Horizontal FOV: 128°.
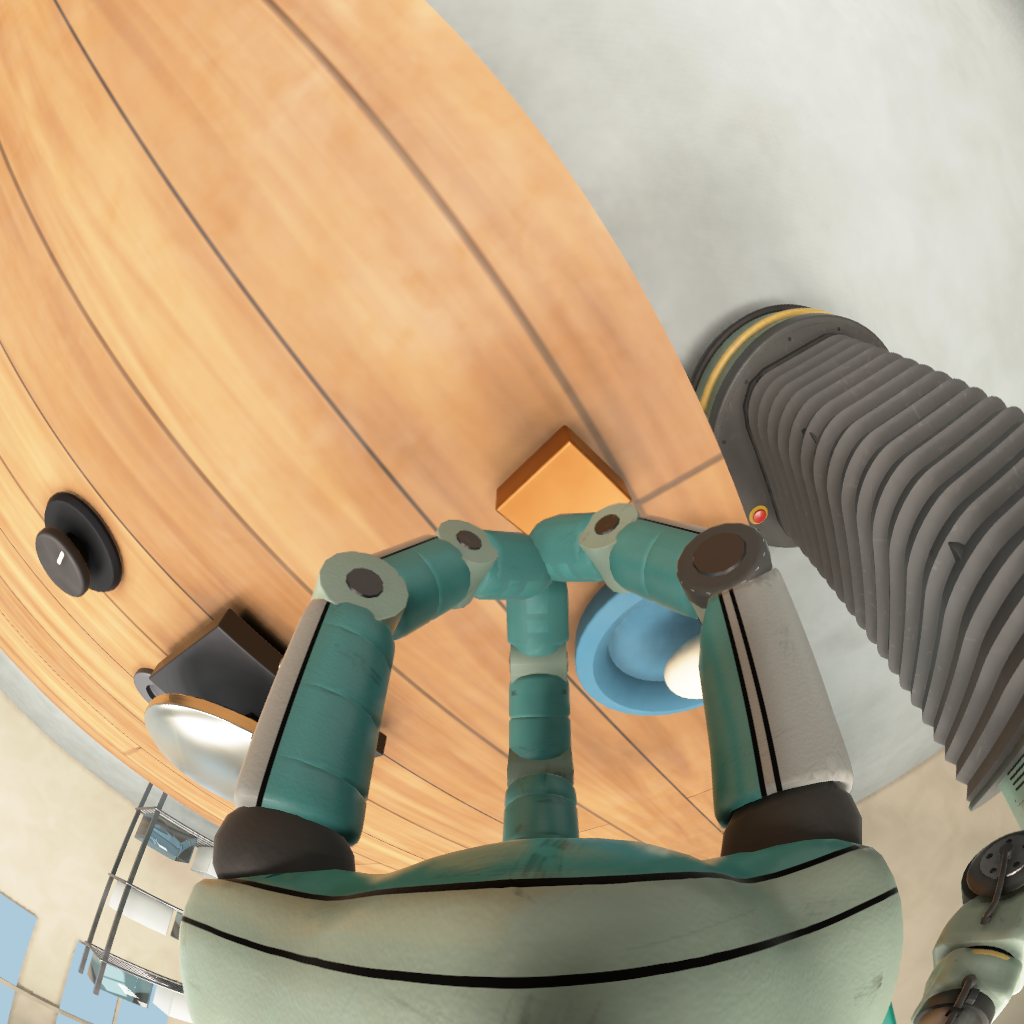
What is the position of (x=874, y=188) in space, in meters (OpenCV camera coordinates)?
(0.943, -0.841, 0.710)

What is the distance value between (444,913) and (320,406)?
0.251 meters

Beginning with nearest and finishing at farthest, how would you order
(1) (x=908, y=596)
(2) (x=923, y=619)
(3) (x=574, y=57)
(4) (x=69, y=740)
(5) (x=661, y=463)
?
(5) (x=661, y=463)
(2) (x=923, y=619)
(1) (x=908, y=596)
(3) (x=574, y=57)
(4) (x=69, y=740)

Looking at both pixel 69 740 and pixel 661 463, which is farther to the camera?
pixel 69 740

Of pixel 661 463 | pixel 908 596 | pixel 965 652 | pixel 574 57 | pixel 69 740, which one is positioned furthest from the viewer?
pixel 69 740

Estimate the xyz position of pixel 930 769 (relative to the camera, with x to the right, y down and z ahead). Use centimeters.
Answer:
(372.3, 229.1, 238.8)

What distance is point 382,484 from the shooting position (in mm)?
259

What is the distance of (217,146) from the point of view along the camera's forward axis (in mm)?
155

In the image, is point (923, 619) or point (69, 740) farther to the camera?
point (69, 740)

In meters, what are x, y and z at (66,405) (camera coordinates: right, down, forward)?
(-0.334, -0.080, 0.222)

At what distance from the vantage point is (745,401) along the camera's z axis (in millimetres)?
774

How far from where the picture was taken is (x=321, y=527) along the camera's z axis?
274 millimetres

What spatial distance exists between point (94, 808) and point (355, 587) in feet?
18.549

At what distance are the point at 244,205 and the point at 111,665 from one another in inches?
20.15

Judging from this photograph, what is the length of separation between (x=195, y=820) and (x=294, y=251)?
15.804ft

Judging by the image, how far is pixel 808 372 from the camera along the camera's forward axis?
651 millimetres

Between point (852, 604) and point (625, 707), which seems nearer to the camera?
point (625, 707)

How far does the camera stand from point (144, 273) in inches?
7.31

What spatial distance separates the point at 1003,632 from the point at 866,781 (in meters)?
3.851

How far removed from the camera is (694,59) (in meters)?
0.609

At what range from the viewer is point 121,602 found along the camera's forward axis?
12.47 inches

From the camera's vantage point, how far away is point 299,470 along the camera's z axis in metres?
0.254

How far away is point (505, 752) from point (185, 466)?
37.0cm
